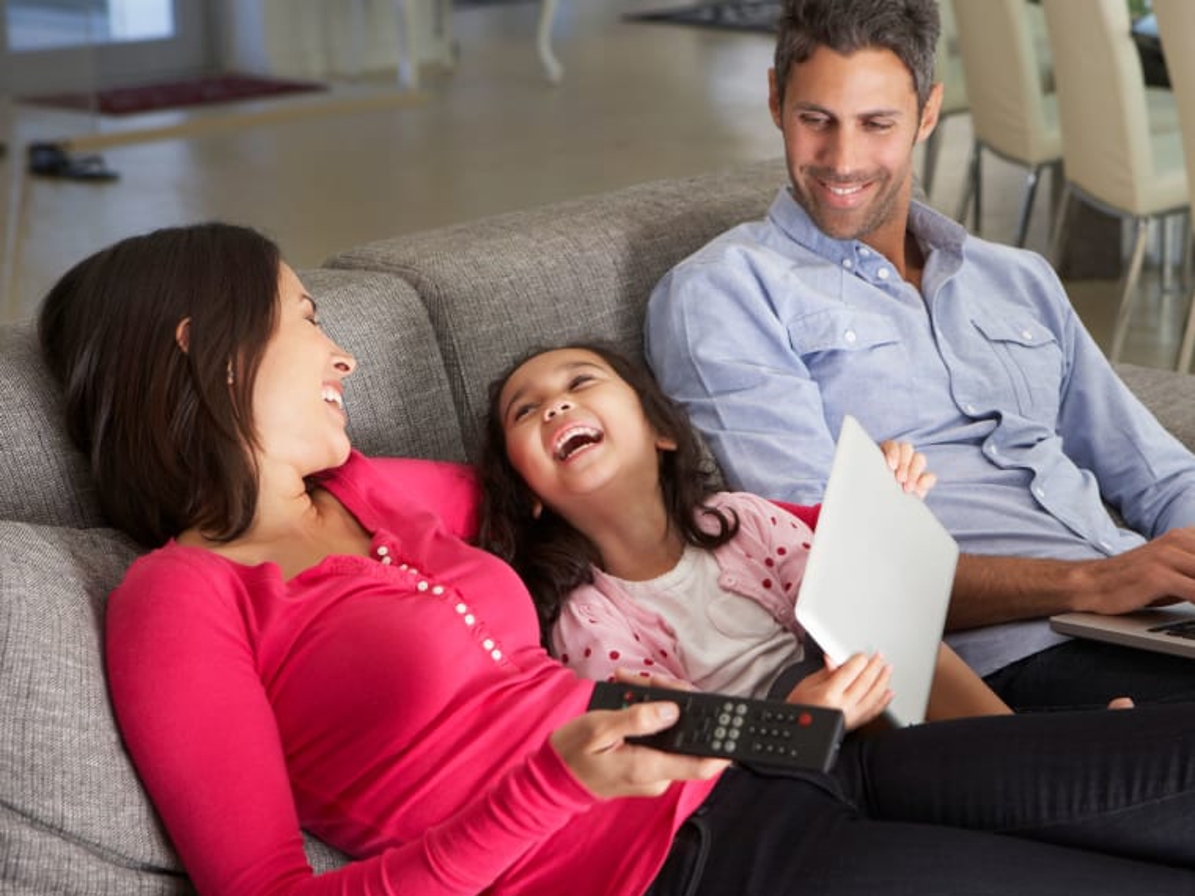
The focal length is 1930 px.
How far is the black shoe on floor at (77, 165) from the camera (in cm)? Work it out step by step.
Endpoints: (27, 165), (118, 174)
Actual span ≈ 29.4 cm
Span in the image = sqrt((118 - 27)^2 + (174 - 165)^2) = 91 px
Depth = focal length * actual span / span in the image = 1930 * 29.4 / 91 = 623.5 cm
